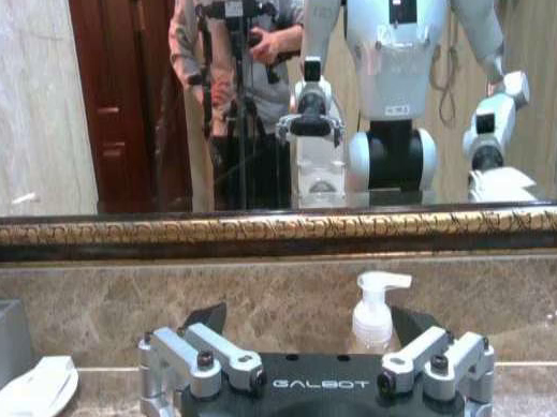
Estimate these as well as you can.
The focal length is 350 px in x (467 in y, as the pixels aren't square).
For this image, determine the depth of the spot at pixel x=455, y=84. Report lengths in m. 2.23 meters
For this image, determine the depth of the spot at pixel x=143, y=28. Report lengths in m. 1.64 meters
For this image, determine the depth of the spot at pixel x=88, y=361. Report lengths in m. 0.51 meters
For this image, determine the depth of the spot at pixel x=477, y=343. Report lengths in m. 0.13 meters
